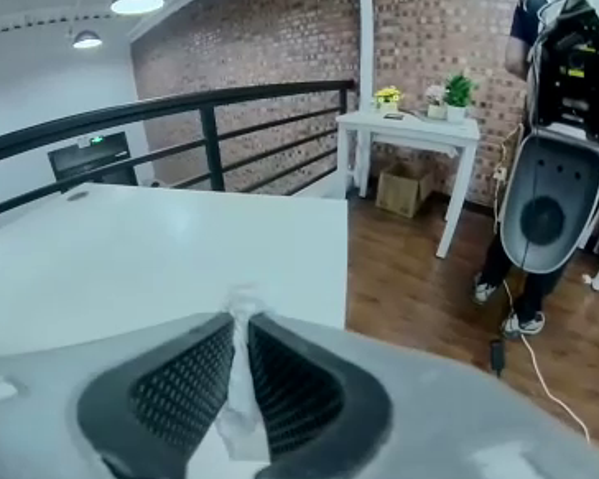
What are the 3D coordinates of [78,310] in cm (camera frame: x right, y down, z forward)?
(-27.6, 10.7, 24.5)

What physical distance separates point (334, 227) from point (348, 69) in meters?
2.152

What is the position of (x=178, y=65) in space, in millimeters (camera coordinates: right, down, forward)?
(-1871, -2796, 3047)

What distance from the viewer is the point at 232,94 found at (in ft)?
3.431

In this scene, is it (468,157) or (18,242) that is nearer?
(18,242)

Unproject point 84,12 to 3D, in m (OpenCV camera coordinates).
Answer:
(-3.694, -3.983, 2.194)

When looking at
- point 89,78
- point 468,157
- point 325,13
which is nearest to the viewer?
point 468,157

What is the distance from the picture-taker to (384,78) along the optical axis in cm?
181.7

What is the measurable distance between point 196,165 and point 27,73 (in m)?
3.834

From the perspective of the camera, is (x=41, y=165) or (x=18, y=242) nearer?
(x=18, y=242)

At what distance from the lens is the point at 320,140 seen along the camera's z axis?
98.17 inches

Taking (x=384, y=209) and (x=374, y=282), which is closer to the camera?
(x=374, y=282)

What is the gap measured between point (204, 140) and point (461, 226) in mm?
1813

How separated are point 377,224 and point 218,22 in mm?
3044

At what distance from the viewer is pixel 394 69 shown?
5.712 feet

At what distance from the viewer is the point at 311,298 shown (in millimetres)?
301

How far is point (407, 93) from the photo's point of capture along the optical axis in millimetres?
1789

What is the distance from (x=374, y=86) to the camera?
74.15 inches

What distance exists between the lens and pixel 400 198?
6.070 feet

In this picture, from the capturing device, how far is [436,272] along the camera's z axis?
1409 millimetres

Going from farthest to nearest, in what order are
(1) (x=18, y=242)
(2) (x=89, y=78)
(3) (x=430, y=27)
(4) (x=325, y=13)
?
(2) (x=89, y=78), (4) (x=325, y=13), (3) (x=430, y=27), (1) (x=18, y=242)

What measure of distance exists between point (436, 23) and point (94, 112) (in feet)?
7.410

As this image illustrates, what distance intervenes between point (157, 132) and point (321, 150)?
397.5 cm
